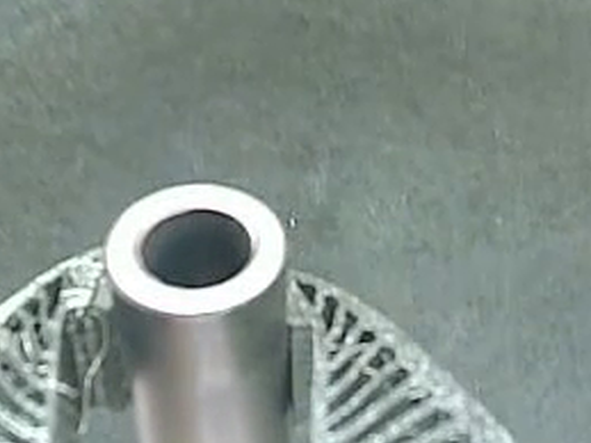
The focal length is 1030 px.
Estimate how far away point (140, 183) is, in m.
0.303
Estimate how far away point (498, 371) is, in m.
0.283
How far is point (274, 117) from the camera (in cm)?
30.0
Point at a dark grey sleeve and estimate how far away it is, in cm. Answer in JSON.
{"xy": [197, 357], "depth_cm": 11.5}
